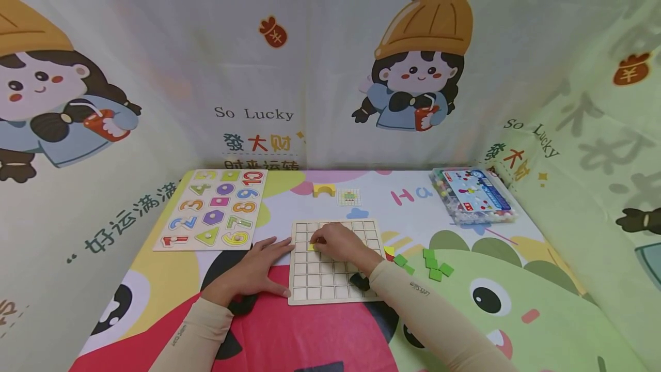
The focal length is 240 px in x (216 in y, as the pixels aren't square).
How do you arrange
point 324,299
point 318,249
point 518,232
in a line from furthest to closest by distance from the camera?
1. point 518,232
2. point 318,249
3. point 324,299

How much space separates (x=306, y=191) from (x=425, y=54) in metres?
0.478

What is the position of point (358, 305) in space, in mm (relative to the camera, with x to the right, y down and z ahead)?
(56, 272, 487)

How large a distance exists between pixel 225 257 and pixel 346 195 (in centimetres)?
35.6

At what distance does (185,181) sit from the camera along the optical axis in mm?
711

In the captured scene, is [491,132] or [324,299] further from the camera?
[491,132]

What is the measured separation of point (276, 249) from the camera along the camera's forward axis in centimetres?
53.3

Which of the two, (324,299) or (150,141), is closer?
(324,299)

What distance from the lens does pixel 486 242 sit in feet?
1.961

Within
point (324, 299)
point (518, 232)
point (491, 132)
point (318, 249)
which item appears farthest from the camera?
point (491, 132)

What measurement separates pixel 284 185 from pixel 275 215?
0.400ft

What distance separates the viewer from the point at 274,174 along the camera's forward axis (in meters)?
0.747

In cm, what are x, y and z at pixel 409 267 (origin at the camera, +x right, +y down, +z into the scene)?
(17.7, 20.7, 54.5)

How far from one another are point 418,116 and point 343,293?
0.538 meters

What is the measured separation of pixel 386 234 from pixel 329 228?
17.1 centimetres

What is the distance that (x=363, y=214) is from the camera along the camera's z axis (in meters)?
0.648

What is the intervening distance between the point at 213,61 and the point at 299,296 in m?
0.609

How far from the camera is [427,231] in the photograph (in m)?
0.615

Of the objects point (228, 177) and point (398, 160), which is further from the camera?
point (398, 160)

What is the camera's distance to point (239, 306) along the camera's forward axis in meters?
0.459

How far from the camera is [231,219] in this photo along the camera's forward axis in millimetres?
615

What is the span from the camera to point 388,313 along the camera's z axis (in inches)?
19.03

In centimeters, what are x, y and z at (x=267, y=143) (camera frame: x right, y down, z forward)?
(-19.8, -14.5, 74.0)
